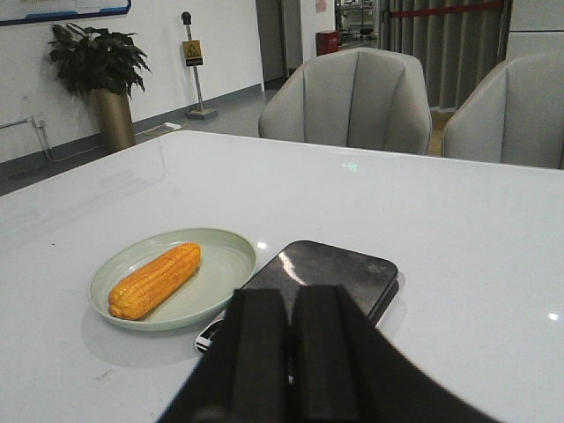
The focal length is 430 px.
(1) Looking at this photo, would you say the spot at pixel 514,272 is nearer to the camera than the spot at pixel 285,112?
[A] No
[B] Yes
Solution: B
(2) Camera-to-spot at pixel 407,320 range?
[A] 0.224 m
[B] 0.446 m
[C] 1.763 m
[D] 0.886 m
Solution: B
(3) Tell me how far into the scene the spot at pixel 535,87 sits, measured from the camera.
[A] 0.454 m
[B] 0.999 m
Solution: B
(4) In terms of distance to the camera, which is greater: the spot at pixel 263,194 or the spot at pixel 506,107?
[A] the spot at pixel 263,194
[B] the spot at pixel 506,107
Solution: B
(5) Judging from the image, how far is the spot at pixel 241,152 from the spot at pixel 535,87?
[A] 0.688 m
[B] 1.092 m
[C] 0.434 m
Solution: A
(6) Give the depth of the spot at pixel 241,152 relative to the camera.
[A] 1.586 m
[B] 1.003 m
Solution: B
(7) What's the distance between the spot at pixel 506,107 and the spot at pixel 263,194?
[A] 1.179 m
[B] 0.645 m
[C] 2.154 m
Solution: B
